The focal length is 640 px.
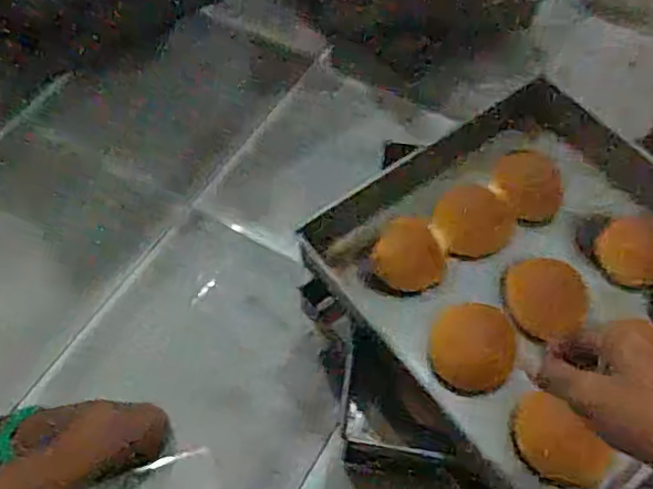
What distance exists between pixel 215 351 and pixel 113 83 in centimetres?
47.7

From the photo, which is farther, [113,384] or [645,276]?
[113,384]

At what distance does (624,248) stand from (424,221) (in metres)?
0.247

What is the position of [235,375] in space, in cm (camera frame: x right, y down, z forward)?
(-15.9, 22.9, 111.5)

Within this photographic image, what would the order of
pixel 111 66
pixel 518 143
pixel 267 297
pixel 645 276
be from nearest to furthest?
pixel 645 276
pixel 518 143
pixel 111 66
pixel 267 297

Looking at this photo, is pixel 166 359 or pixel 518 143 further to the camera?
pixel 166 359

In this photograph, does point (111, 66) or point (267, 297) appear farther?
point (267, 297)

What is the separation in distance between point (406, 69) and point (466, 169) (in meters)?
0.391

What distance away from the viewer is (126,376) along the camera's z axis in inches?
41.08

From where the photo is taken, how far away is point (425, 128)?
3.937 ft

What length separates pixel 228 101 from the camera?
113.8cm

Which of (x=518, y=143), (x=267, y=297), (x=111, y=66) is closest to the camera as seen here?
(x=518, y=143)

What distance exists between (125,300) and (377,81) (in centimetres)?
59.2

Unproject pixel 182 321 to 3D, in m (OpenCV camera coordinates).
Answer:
(-0.248, 0.132, 1.098)

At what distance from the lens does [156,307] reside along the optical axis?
3.536 feet

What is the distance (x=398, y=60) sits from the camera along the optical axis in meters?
1.173

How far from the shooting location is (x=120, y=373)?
1.041 metres

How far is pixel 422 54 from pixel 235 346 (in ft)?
2.060

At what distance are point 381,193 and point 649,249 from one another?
33.1 centimetres

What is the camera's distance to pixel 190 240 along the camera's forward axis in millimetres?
1105

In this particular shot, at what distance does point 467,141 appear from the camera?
83.9 cm

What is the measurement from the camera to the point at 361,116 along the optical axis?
119.1 cm

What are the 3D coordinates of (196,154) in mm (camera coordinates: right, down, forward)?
(-231, -160, 1134)
